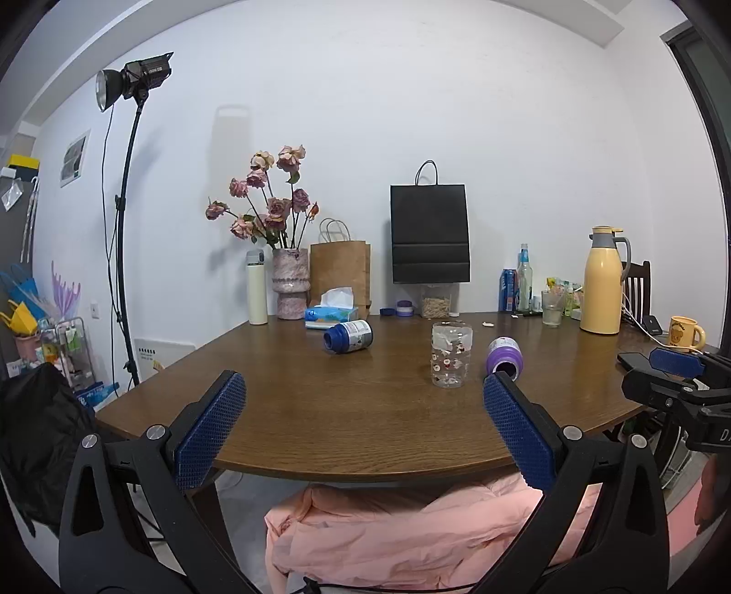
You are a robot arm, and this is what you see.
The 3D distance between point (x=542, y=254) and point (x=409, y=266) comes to 60 centimeters.
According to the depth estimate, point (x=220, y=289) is 103 centimeters from the camera.
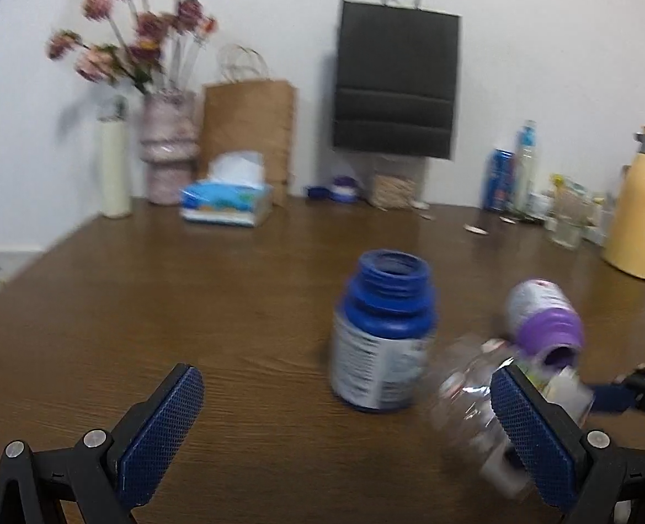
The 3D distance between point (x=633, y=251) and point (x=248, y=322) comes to 70 centimeters.
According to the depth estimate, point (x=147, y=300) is 32 centimeters from the camera.
